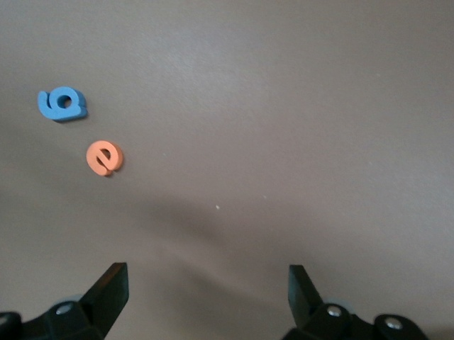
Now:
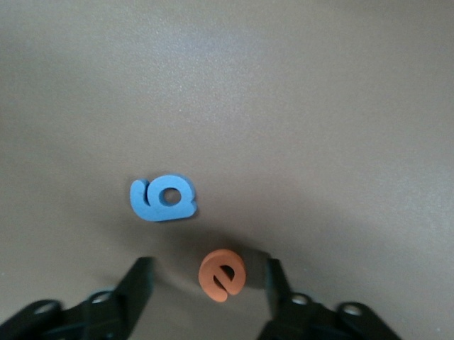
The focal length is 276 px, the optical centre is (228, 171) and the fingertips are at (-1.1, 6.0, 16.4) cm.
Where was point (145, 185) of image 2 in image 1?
[47, 94]
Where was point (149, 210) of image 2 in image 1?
[50, 111]
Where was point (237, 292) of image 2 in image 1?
[113, 168]
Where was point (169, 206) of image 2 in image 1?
[64, 108]
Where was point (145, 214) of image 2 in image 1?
[48, 114]
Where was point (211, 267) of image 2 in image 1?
[94, 150]
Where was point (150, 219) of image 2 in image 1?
[51, 117]
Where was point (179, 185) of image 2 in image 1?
[70, 94]
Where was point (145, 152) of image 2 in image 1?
[49, 73]
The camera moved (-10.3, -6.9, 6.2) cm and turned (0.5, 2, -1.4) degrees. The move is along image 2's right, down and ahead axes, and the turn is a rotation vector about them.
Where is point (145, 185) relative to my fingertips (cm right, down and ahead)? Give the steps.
Match in image 1: (47, 94)
Lens distortion: small
Without the rotation = (47, 94) rotated by (-0.5, -2, 1.4) degrees = (35, 90)
Parallax in x = 35 − 145 = -110 px
Pixels from centre = 35 − 228 = -193 px
Depth = (focal length × move right − pixels from centre × move ahead) / parallax = (276 × (-10.3) − (-193) × 6.2) / (-110) = (-2842.8 − (-1196.6)) / (-110) = -1646.2 / (-110) = 15.0 cm
Right of the camera = (x − centre x) × depth / focal length = (145 − 228) × 15.0 / 276 = -4.5 cm
Down from the camera = (y − centre y) × depth / focal length = (185 − 171) × 15.0 / 276 = 0.8 cm
Offset = (right, down, depth) − fingertips = (-4.5, 0.8, 15.0) − (-1.1, 6.0, 16.4) = (-3.4, -5.2, -1.4) cm
Is that point where the fingertips would close? no
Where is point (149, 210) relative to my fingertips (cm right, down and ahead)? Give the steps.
Match in image 1: (50, 111)
Lens distortion: small
Without the rotation = (50, 111) rotated by (-0.5, -2, 1.4) degrees = (38, 108)
Parallax in x = 38 − 149 = -111 px
Pixels from centre = 38 − 228 = -190 px
Depth = (focal length × move right − pixels from centre × move ahead) / parallax = (276 × (-10.3) − (-190) × 6.2) / (-111) = (-2842.8 − (-1178)) / (-111) = -1664.8 / (-111) = 15.0 cm
Right of the camera = (x − centre x) × depth / focal length = (149 − 228) × 15.0 / 276 = -4.3 cm
Down from the camera = (y − centre y) × depth / focal length = (210 − 171) × 15.0 / 276 = 2.1 cm
Offset = (right, down, depth) − fingertips = (-4.3, 2.1, 15.0) − (-1.1, 6.0, 16.4) = (-3.2, -3.9, -1.4) cm
Is that point where the fingertips would close? no
